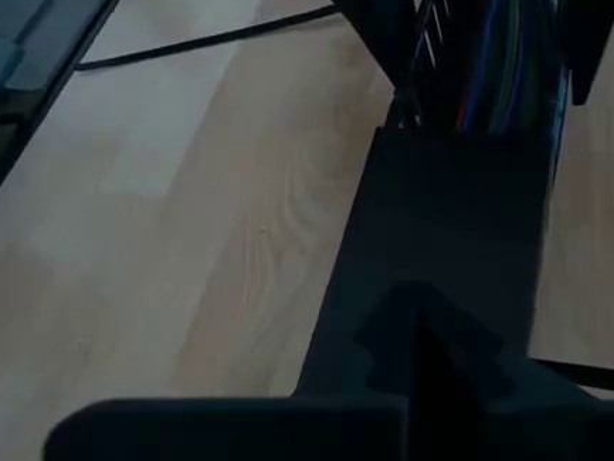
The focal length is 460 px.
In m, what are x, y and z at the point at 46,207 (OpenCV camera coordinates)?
(-0.143, -0.013, 0.272)

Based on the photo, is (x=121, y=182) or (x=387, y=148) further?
(x=121, y=182)

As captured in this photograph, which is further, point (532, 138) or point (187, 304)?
point (187, 304)

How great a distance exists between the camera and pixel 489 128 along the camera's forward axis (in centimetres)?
14.2

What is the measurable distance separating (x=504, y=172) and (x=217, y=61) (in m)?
0.190

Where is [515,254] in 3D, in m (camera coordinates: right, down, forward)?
(0.058, 0.007, 0.121)

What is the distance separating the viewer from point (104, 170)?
26.6cm

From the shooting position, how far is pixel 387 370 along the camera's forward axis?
6.4 cm

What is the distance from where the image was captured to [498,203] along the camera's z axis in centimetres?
13.0

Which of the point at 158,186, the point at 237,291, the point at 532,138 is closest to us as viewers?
the point at 532,138

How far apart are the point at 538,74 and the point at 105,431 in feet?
0.520

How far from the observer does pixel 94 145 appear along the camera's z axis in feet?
0.909

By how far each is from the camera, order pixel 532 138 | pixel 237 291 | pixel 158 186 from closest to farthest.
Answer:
pixel 532 138
pixel 237 291
pixel 158 186

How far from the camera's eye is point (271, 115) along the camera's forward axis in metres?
0.237

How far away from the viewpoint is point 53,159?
0.938 feet

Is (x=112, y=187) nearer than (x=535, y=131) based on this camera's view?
No

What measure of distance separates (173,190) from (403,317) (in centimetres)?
18.3

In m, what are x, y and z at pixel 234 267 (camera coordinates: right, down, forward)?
(-0.031, 0.016, 0.210)

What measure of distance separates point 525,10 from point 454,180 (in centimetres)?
7.2

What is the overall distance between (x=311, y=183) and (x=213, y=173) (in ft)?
0.177

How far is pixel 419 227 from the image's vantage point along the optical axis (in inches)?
5.28

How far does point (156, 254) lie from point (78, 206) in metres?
0.065

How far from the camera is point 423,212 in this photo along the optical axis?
13.6 cm
